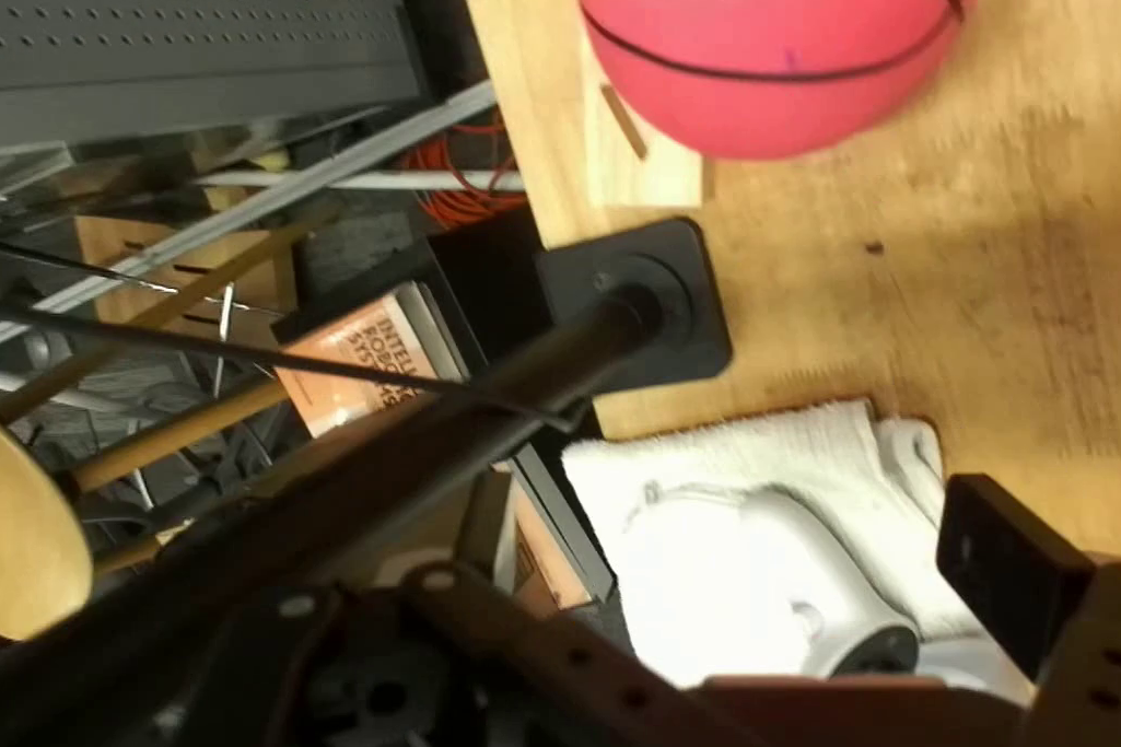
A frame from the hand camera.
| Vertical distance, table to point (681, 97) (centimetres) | 10 |
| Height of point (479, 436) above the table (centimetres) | 15 |
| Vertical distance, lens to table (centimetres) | 33 |
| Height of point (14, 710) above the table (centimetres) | 28 |
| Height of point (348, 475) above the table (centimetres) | 19 |
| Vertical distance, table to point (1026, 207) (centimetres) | 0 |
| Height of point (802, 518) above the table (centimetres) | 2 |
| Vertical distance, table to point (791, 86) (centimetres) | 10 |
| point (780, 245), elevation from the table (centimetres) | 0 |
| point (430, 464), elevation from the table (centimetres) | 17 |
